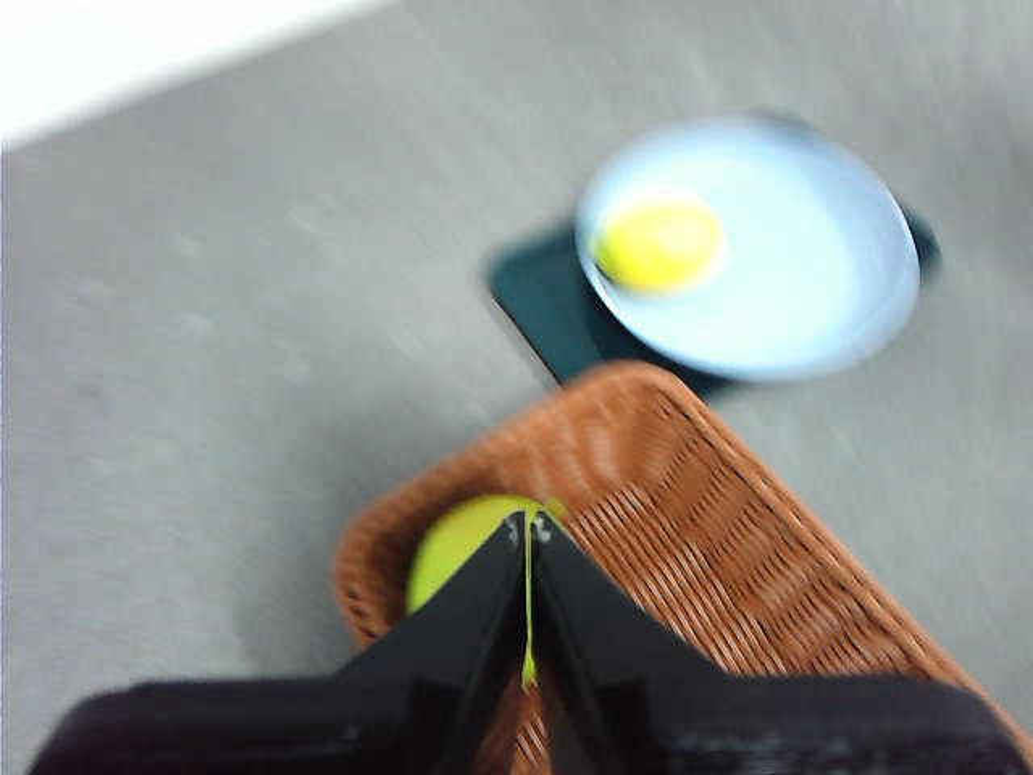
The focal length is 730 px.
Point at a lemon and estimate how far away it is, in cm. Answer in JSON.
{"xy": [660, 242], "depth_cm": 44.1}
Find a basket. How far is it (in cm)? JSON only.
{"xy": [727, 533], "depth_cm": 36.0}
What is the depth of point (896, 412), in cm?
43.2
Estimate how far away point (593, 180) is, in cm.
55.6
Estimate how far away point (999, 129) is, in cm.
56.1
